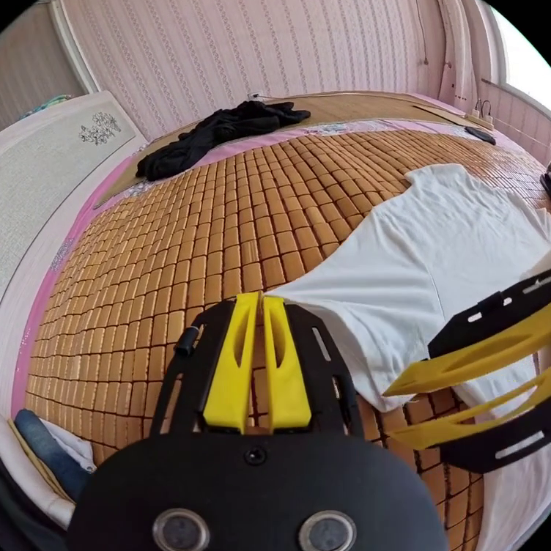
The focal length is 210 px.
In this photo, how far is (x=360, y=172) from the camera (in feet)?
1.23

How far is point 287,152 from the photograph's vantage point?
0.51 metres

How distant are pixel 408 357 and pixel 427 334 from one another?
35 mm

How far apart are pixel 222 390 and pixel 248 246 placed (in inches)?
10.10

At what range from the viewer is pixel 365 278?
0.23 metres

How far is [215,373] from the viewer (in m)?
0.07

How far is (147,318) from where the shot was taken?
0.864 feet

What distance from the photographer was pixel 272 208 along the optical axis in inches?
13.91

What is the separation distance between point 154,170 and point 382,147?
0.74m

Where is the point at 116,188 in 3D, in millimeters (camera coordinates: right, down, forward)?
(-732, -425, 743)

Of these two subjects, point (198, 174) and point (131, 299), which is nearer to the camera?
point (131, 299)

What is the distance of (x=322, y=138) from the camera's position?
0.54 m

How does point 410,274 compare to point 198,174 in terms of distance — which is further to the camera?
point 198,174

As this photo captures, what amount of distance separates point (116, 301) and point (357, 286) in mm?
382

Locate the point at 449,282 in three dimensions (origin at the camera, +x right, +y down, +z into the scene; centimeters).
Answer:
(21.7, 0.4, 20.3)

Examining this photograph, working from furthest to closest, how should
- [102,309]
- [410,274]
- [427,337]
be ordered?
1. [102,309]
2. [410,274]
3. [427,337]

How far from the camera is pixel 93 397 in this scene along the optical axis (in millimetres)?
191

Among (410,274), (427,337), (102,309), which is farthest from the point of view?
(102,309)

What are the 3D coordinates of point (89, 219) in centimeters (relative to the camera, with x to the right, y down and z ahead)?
(-76.3, -25.2, 61.8)

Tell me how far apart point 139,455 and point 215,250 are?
0.991 feet

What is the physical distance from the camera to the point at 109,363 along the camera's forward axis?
225 mm

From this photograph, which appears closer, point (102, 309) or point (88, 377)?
point (88, 377)

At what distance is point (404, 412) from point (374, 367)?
5.6 centimetres
